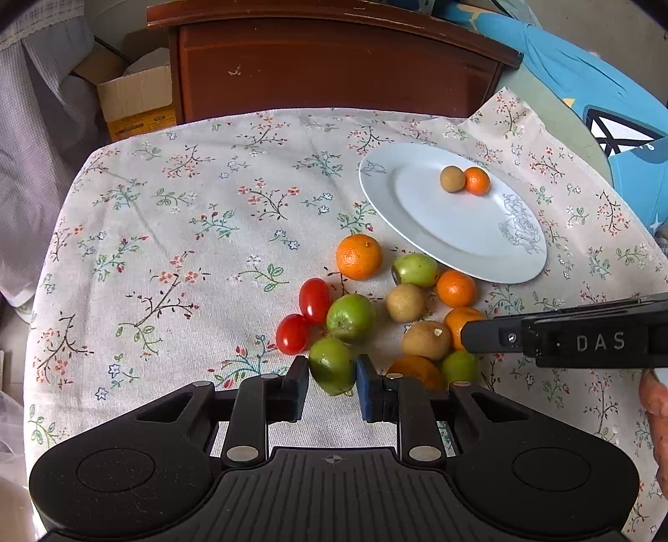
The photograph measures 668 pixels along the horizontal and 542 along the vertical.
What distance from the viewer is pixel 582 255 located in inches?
11.43

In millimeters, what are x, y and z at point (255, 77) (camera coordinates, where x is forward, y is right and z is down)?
(289, -91, -242)

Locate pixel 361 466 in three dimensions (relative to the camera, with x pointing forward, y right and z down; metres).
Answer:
(0.057, 0.006, 0.037)

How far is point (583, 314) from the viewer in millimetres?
86

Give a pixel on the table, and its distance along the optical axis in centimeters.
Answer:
(167, 250), 21.2 centimeters

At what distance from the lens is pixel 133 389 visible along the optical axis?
0.150 metres

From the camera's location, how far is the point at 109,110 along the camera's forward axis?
32.5cm

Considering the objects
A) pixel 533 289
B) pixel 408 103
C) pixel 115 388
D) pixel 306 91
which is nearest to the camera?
pixel 115 388

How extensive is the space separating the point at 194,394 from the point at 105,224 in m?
0.222

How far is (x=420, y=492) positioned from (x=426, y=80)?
45.2cm

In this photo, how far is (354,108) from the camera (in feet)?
1.196

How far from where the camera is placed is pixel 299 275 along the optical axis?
0.714 ft

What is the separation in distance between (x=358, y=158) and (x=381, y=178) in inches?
2.29

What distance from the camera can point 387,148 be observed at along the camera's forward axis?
1.019 ft

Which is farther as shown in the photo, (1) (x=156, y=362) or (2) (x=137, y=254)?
(2) (x=137, y=254)

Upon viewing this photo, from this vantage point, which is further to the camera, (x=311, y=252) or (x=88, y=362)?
(x=311, y=252)

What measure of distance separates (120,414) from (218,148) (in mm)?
270

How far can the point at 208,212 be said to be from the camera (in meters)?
0.241

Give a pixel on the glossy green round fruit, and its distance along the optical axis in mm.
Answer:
(332,366), 148 mm
